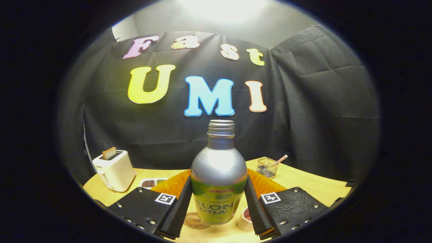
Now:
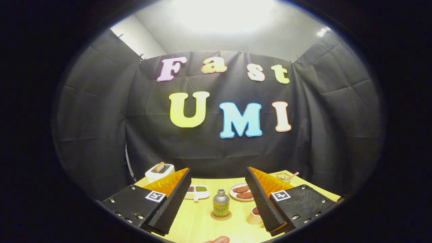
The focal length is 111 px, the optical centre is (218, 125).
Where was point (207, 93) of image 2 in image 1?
[173, 66]
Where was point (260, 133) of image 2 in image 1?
[232, 112]
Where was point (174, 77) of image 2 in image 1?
[141, 53]
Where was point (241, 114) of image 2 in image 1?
[210, 89]
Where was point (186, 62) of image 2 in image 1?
[158, 40]
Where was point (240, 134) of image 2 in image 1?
[209, 112]
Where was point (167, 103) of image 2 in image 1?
[128, 78]
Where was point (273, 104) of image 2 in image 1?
[247, 82]
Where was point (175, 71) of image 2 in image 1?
[144, 47]
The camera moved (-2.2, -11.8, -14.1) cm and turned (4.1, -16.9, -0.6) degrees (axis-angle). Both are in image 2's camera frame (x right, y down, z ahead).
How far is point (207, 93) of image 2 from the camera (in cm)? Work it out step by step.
Same point in image 1: (173, 66)
Lens distortion: too large to triangulate
Depth by eye ≈ 82.4 cm
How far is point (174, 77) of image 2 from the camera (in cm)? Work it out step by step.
Same point in image 1: (141, 53)
Lens distortion: too large to triangulate
Depth by eye ≈ 83.4 cm
